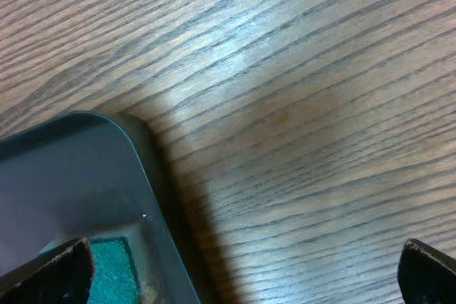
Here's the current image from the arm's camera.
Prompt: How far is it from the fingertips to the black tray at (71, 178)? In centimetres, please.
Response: Close to 14.7 cm.

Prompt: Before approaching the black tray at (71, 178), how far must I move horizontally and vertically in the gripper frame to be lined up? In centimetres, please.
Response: You'd move 10.7 cm left and 3.3 cm down.

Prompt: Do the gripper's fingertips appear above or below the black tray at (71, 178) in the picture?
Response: In the picture, the gripper's fingertips are below the black tray at (71, 178).

